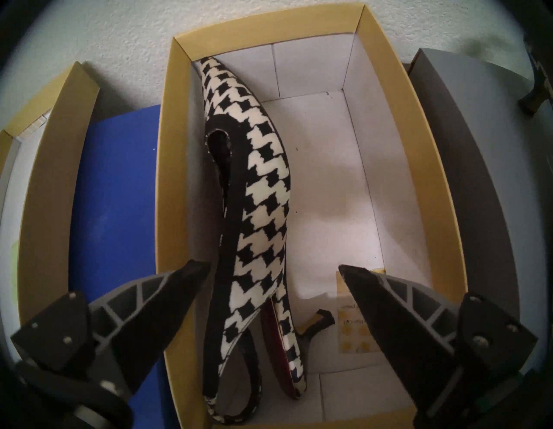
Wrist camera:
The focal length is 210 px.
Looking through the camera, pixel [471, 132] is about 3.7 in away.
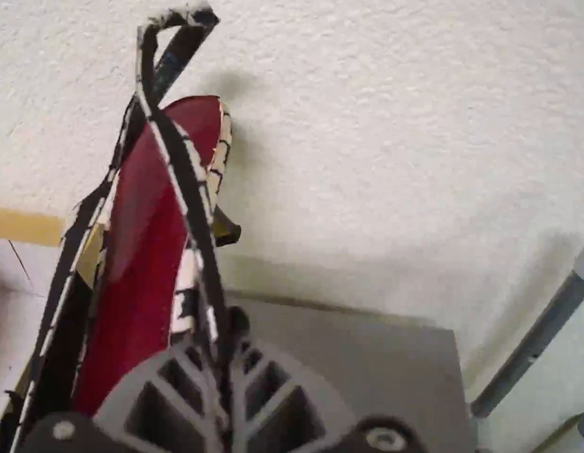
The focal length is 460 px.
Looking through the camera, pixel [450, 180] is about 9.5 in away.
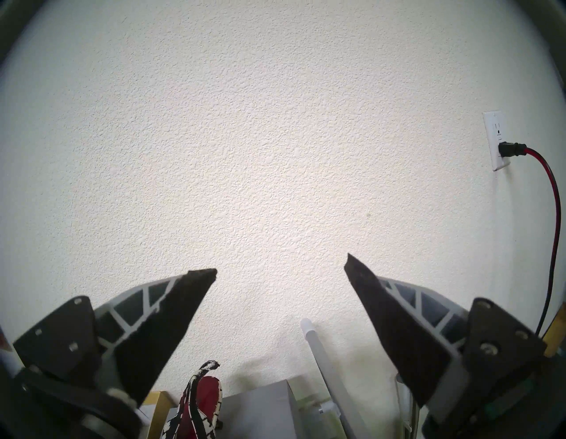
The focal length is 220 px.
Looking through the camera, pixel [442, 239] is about 13.3 in away.
